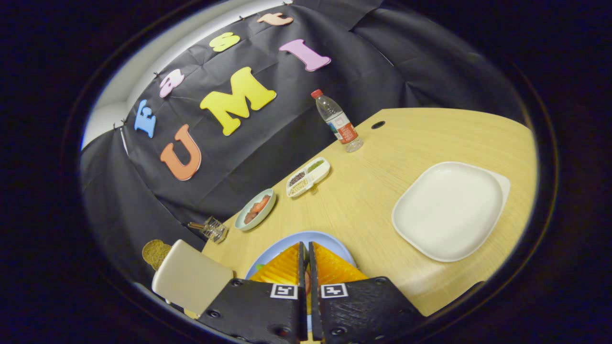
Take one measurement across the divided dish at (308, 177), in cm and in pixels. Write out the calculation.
Physical size ≈ 17.1 cm
Edge pixels: (286, 193), (328, 161)
Size in the image = √((328 - 286)² + (193 - 161)²) = 53 px
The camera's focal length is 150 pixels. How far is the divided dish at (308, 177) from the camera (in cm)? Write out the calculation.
Distance = focal length × physical size / size in the image = 150 × 17.1 / 53 = 48.4 cm
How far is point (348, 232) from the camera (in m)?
0.215
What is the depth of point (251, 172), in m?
0.767
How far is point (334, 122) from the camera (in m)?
0.401
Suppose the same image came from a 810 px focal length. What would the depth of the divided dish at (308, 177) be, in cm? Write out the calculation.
Distance = focal length × physical size / size in the image = 810 × 17.1 / 53 = 261.3 cm
